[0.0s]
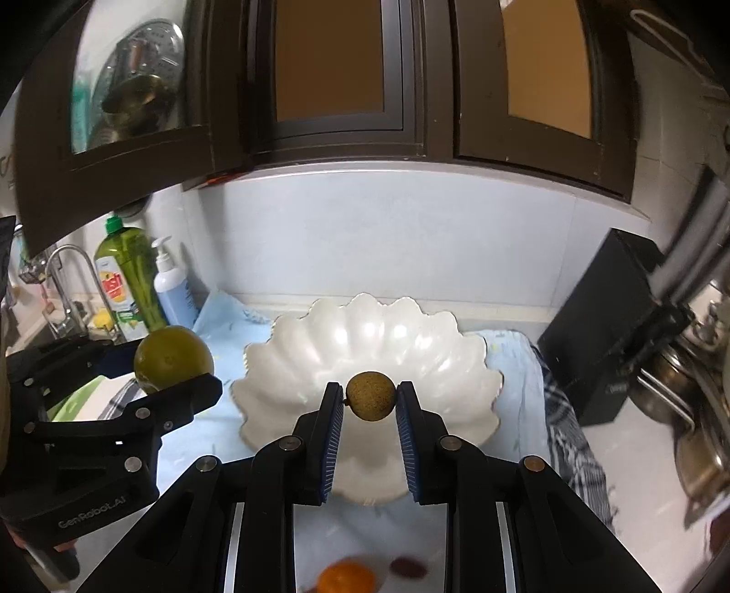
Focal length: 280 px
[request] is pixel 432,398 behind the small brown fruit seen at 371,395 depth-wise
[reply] Yes.
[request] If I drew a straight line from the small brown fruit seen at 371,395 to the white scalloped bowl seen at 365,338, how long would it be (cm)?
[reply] 27.6
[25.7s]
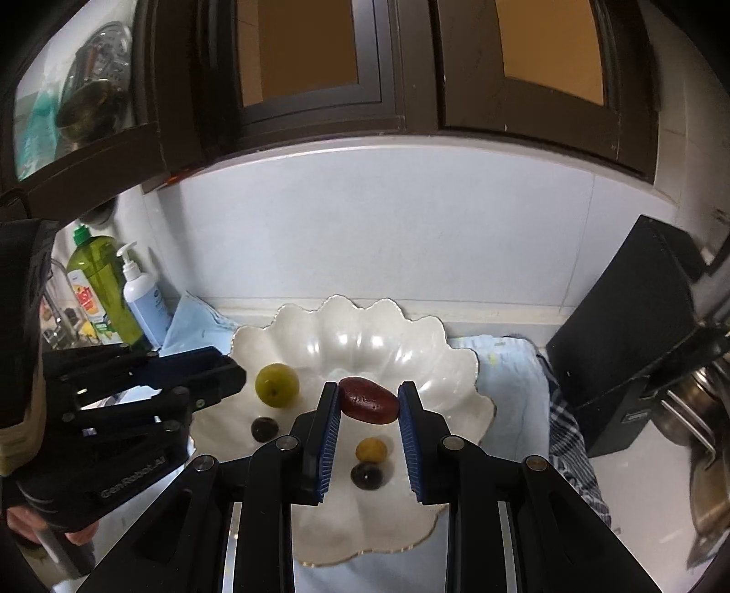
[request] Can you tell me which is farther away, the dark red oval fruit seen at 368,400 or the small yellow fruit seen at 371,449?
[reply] small yellow fruit
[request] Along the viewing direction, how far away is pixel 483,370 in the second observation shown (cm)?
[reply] 29.3
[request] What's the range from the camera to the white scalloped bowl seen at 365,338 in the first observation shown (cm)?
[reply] 38.9
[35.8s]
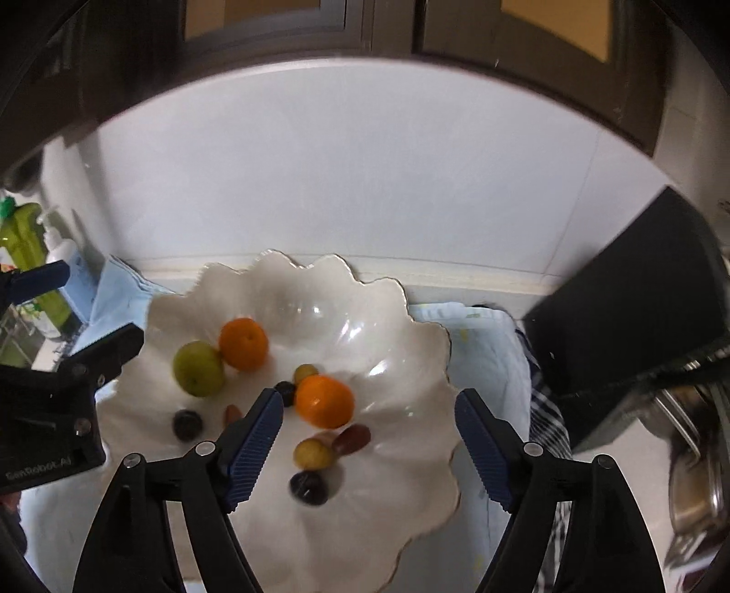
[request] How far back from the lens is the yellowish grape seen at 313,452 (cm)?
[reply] 17.4
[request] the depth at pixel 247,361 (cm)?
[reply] 22.1
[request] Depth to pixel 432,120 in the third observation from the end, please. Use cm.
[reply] 32.0
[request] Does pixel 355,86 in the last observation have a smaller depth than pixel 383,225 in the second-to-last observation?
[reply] Yes.
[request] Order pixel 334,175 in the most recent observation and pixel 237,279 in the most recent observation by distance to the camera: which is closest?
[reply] pixel 334,175 in the most recent observation
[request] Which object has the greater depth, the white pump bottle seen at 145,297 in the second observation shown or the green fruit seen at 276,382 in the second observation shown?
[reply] white pump bottle
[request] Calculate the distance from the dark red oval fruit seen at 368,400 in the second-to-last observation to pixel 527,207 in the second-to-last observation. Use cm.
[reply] 26.1
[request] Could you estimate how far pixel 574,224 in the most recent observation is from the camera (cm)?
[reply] 23.0
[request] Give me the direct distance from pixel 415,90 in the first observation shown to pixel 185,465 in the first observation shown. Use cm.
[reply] 61.8
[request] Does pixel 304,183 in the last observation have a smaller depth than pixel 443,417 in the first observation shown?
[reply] Yes.
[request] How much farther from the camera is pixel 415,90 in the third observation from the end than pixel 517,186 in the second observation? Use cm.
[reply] 10.7
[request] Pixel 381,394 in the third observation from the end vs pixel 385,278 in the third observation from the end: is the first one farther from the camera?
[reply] No.
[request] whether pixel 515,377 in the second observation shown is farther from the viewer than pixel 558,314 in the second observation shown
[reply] No.
